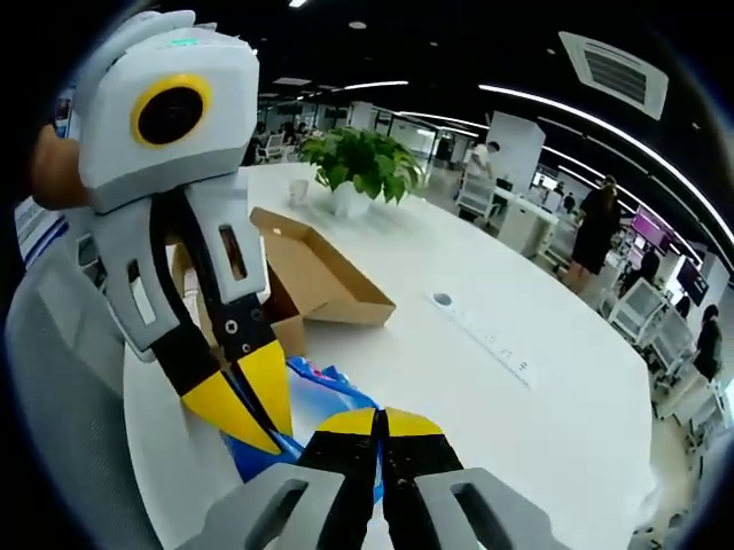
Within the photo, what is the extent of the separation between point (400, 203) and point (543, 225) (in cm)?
258.7

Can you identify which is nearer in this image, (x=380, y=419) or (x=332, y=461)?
(x=332, y=461)

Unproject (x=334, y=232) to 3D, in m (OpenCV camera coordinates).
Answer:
(-0.122, -0.175, 0.655)

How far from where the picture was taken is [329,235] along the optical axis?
24.98 inches

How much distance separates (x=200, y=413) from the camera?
0.219 ft

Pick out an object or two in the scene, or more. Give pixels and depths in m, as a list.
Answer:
- open shoe box (310, 269): 0.407 m
- potted plant (361, 166): 0.616 m

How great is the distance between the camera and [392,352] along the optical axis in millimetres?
360

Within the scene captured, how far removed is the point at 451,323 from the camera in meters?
0.44

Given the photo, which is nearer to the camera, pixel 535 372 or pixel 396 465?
pixel 396 465

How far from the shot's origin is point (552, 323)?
0.51 metres

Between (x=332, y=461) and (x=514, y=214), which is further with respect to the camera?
(x=514, y=214)

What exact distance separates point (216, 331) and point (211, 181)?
0.217 ft

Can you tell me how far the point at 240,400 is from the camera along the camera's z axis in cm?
7.9

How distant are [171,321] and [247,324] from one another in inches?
1.31

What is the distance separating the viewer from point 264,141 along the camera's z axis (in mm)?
4124

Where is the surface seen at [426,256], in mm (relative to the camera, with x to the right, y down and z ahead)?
(130, -105, 646)

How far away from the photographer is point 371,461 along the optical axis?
2.51 inches

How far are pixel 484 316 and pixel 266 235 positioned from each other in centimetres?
47.0
